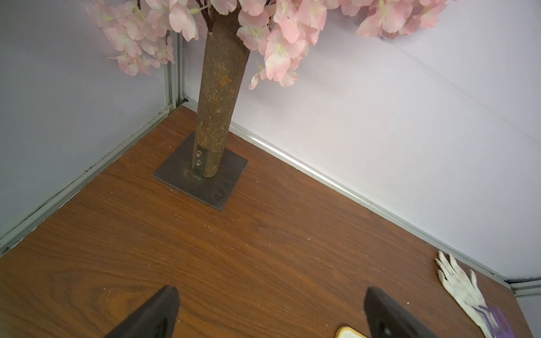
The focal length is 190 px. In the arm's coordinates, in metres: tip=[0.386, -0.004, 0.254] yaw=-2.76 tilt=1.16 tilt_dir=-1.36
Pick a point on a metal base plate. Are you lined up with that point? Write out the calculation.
Metal base plate: pixel (211, 190)
Where the gripper would land if lowered straight down: (212, 320)
Error right in the image ≈ -0.038 m
Error up in the image ≈ 0.200 m
Image right, in the arm's axes = (cos(yaw), sin(yaw)) = (cos(-2.76), sin(-2.76)) = (-0.928, -0.372)
Image up, in the arm's axes = (-sin(yaw), cos(yaw)) = (0.372, -0.928)
Move = error right × image right + error up × image up = -0.038 × (-0.928, -0.372) + 0.200 × (0.372, -0.928) = (0.110, -0.171) m
Goal = tip + move = (0.386, -0.004) + (0.110, -0.171) = (0.496, -0.175) m
Distance to move = √(0.110² + (-0.171)²) = 0.203 m
Lined up (within 0.02 m)? 0.203 ≥ 0.02, so no
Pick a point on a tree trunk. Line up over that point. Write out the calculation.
Tree trunk: pixel (226, 52)
Where the gripper would land if lowered straight down: (212, 320)
Error right in the image ≈ -0.054 m, ignoring height (the point only appears right of the landing spot because of the viewpoint)
Error up in the image ≈ 0.218 m
Image right, in the arm's axes = (cos(yaw), sin(yaw)) = (cos(-2.76), sin(-2.76)) = (-0.928, -0.372)
Image up, in the arm's axes = (-sin(yaw), cos(yaw)) = (0.372, -0.928)
Move = error right × image right + error up × image up = -0.054 × (-0.928, -0.372) + 0.218 × (0.372, -0.928) = (0.131, -0.182) m
Goal = tip + move = (0.386, -0.004) + (0.131, -0.182) = (0.517, -0.186) m
Distance to move = √(0.131² + (-0.182)²) = 0.224 m
Lined up already (within 0.02 m)? 0.224 ≥ 0.02, so no
